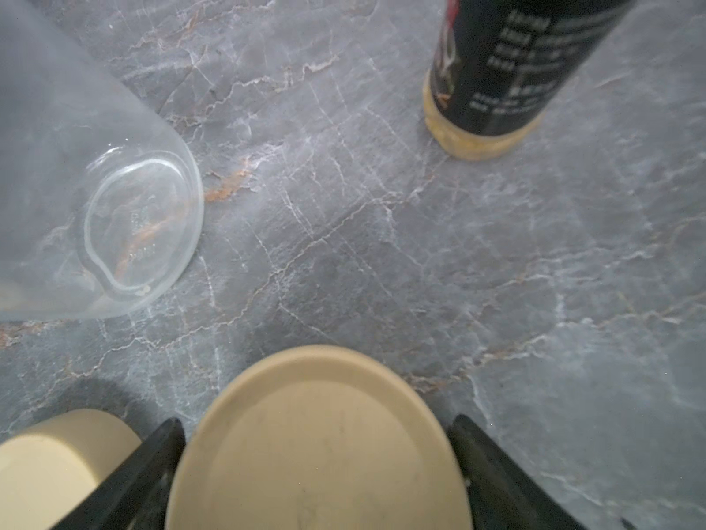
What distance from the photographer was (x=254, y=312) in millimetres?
118

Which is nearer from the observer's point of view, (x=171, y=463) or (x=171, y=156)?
(x=171, y=463)

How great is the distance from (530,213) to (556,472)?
0.079m

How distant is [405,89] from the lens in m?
0.125

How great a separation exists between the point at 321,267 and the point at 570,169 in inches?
3.69

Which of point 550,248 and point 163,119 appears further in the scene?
point 163,119

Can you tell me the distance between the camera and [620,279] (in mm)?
108

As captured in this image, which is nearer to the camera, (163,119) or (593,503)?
(593,503)

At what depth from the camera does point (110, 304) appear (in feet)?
0.408

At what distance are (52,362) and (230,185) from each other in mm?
116

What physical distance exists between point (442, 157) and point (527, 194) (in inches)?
1.26

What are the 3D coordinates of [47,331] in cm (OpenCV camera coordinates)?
(-14.9, 3.0, 12.6)

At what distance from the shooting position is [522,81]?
79 mm

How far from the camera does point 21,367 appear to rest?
125 mm

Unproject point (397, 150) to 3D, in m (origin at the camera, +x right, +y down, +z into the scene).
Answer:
(0.017, -0.043, 0.121)

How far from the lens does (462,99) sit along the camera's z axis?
0.300 feet

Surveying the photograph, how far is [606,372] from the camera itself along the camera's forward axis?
105mm

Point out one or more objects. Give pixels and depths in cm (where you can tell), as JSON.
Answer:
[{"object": "dark-labelled spice shaker", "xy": [492, 78], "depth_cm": 8.0}, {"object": "tan lid", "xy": [314, 459]}]
